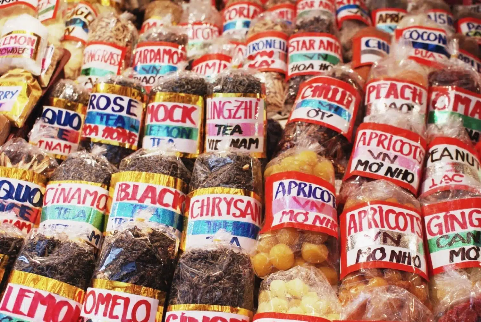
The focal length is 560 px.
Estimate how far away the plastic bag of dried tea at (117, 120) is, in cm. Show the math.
Opposite edges: (131, 77), (115, 166)
Physical size: about 11.5 cm
Size in the image = sqrt((131 - 115)^2 + (166 - 77)^2) = 90 px
Distance from the camera = focal length * physical size / size in the image = 560 * 11.5 / 90 = 71.6 cm
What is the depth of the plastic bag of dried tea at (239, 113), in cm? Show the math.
Opposite edges: (236, 68), (236, 150)
Physical size: about 10.0 cm
Size in the image = 150 - 68 = 82 px
Distance from the camera = focal length * physical size / size in the image = 560 * 10.0 / 82 = 68.3 cm
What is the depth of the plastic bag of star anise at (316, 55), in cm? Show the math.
Opposite edges: (297, 16), (290, 109)
Physical size: about 13.9 cm
Size in the image = sqrt((297 - 290)^2 + (109 - 16)^2) = 93 px
Distance from the camera = focal length * physical size / size in the image = 560 * 13.9 / 93 = 83.7 cm
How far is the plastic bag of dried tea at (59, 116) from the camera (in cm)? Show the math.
Opposite edges: (81, 84), (47, 152)
Physical size: about 10.1 cm
Size in the image = sqrt((81 - 47)^2 + (152 - 84)^2) = 76 px
Distance from the camera = focal length * physical size / size in the image = 560 * 10.1 / 76 = 74.4 cm
